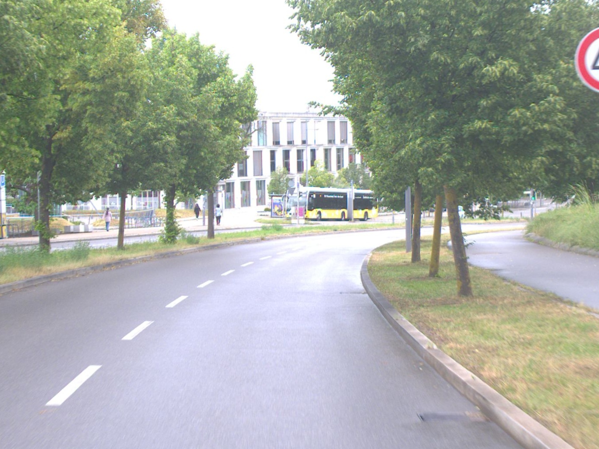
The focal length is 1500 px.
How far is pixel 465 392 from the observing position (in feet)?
43.0

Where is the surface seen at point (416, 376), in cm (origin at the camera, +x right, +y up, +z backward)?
(111, -142, -1420)

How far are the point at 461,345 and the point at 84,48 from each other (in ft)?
49.9

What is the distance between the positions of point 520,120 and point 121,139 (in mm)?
20431

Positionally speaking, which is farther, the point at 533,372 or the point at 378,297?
the point at 378,297

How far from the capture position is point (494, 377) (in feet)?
43.0

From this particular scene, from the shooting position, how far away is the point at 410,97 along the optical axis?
23.7 meters

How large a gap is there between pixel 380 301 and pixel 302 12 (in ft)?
19.4

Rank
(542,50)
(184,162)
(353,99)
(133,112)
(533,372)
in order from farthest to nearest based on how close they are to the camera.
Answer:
(184,162)
(133,112)
(353,99)
(542,50)
(533,372)

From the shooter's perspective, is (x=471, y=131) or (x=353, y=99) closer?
(x=471, y=131)

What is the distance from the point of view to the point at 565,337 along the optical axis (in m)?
17.4

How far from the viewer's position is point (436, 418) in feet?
37.5

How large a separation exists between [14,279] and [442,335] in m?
11.9

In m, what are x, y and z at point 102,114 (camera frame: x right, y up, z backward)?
(-4.82, 2.68, -36.70)

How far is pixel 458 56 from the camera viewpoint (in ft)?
70.4

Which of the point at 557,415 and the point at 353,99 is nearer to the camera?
the point at 557,415

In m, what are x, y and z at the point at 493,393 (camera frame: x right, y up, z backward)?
(1.55, -1.33, -11.97)

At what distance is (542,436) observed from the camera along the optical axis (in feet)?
31.8

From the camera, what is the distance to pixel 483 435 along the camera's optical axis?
1043 cm

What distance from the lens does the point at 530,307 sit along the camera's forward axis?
72.3 feet

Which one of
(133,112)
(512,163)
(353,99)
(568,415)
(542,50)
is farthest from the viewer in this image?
(133,112)

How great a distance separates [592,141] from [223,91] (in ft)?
91.1

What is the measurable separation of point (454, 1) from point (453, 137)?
2.07 m
